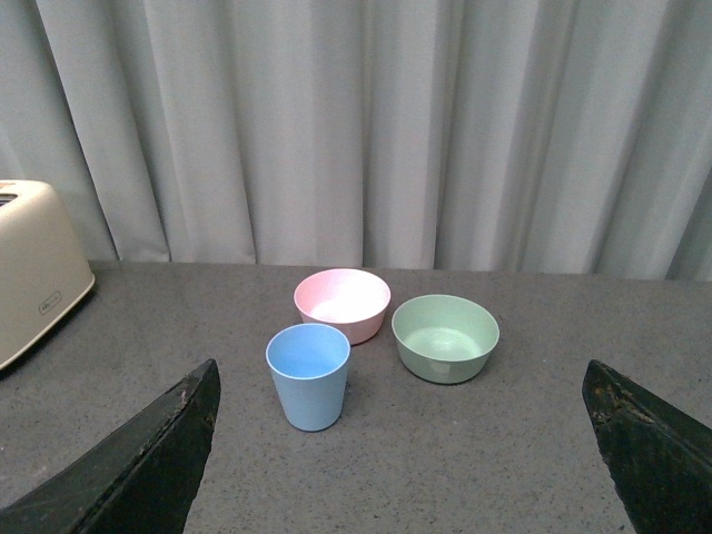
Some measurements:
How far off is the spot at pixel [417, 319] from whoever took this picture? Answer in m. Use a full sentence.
The spot at pixel [417, 319] sits 0.546 m from the camera.
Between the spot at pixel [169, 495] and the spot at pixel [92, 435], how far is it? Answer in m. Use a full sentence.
The real-world distance between the spot at pixel [92, 435] and the spot at pixel [169, 495] is approximately 0.432 m.
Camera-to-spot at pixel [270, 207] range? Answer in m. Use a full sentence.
By my estimate, the spot at pixel [270, 207] is 0.674 m from the camera.
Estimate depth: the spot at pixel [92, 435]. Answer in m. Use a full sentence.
Along the camera's viewing axis, the spot at pixel [92, 435] is 0.427 m out.
